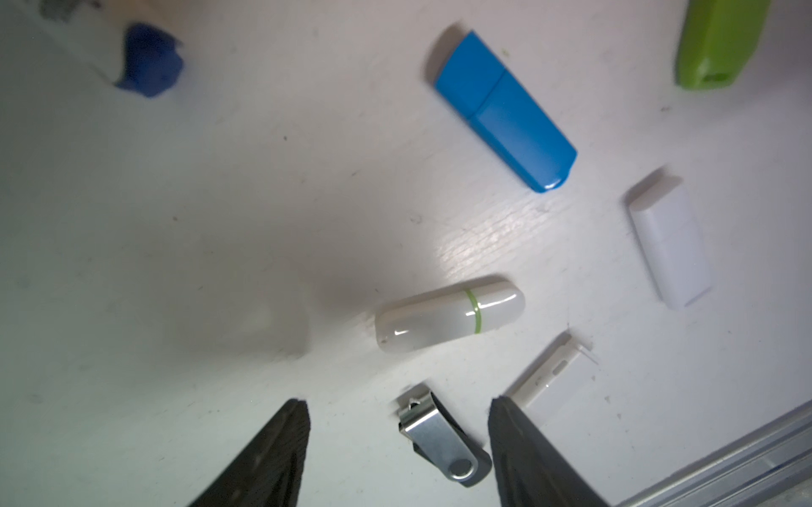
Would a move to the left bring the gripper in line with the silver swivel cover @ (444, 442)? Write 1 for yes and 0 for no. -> 0
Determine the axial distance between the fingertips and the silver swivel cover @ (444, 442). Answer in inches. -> 0.6
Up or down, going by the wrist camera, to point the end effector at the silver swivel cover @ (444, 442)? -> down
